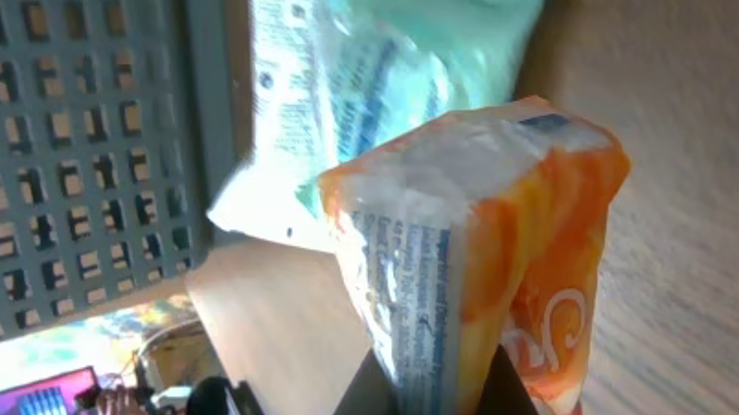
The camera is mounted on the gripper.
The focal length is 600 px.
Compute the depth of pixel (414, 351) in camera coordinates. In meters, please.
0.071 metres.

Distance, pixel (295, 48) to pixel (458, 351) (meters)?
0.172 metres.

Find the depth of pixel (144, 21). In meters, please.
0.433 metres.

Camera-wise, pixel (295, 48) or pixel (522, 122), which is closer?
Pixel (522, 122).

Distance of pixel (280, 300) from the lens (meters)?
0.484 metres.

